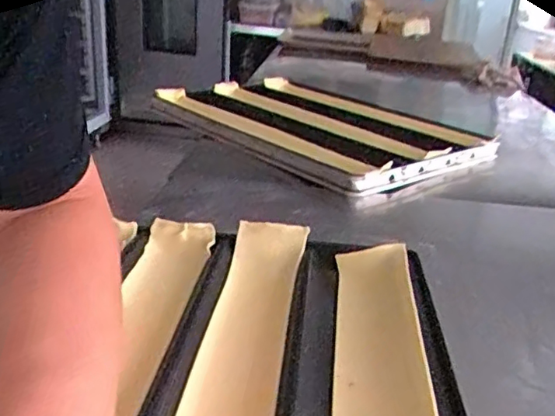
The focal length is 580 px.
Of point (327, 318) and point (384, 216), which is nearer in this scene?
point (327, 318)

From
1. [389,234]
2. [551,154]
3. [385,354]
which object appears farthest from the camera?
[551,154]

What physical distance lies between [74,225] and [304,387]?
185 millimetres

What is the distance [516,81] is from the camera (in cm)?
171.3

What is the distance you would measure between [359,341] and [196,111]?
775 mm

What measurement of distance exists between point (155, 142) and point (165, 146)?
3.4 cm

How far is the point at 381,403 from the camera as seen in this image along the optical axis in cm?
38.6

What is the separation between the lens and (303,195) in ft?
2.88

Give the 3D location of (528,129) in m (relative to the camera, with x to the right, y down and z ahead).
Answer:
(1.011, -0.318, 2.329)

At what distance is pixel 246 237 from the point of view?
23.92 inches

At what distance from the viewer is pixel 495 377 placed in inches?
21.99

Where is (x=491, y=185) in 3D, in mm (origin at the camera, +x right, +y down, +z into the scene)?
(361, -37, 973)

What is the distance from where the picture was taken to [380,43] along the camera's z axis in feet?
8.91

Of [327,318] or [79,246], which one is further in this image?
[327,318]

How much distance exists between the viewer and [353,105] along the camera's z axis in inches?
47.42

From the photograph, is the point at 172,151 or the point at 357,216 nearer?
the point at 357,216

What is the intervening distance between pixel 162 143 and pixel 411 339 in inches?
31.24

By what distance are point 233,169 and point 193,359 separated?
0.62 m

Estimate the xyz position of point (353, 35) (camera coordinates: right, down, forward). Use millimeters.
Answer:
(372, -848, 2831)

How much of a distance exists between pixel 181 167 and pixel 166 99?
0.639ft

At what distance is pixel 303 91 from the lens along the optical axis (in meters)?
1.36

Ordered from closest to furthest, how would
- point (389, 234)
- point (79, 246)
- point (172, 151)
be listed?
1. point (79, 246)
2. point (389, 234)
3. point (172, 151)

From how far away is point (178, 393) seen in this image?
1.282ft
